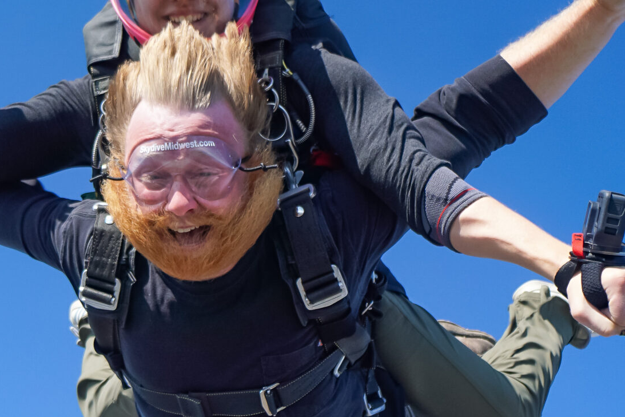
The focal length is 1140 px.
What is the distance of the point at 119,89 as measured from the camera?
12.6 feet

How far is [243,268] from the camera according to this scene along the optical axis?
379 centimetres

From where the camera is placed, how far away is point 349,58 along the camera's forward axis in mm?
4241

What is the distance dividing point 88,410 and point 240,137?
7.91ft

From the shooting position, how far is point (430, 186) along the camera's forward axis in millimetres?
3505

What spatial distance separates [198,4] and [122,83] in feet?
1.42

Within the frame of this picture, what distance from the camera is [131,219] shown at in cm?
366

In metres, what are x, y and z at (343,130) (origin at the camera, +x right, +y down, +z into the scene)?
(0.10, -0.26, 3.86)

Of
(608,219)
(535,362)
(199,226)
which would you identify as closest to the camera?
(608,219)

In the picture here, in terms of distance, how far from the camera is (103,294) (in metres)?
3.85

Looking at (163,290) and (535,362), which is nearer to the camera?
(163,290)

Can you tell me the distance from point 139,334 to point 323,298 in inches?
26.4

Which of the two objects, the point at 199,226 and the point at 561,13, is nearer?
the point at 199,226

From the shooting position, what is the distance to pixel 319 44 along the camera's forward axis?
166 inches

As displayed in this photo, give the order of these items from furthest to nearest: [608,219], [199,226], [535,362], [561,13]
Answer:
[535,362] → [561,13] → [199,226] → [608,219]

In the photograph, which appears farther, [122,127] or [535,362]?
[535,362]

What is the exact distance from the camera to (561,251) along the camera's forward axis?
3.07m

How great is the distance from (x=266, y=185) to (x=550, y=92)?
1211mm

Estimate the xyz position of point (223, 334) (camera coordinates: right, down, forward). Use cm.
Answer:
(-30, 43, 382)

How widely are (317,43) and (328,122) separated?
45 cm

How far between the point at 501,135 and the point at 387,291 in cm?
118

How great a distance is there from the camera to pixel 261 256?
382 cm

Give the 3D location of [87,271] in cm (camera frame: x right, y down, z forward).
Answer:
(-77, 22, 385)
